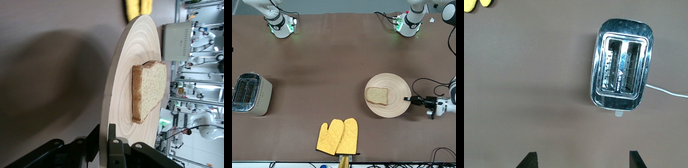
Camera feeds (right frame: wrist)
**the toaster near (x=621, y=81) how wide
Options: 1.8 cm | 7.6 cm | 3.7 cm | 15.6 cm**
15.6 cm

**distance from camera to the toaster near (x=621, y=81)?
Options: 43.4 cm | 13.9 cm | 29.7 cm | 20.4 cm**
43.4 cm

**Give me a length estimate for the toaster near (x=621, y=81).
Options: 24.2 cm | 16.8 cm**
24.2 cm

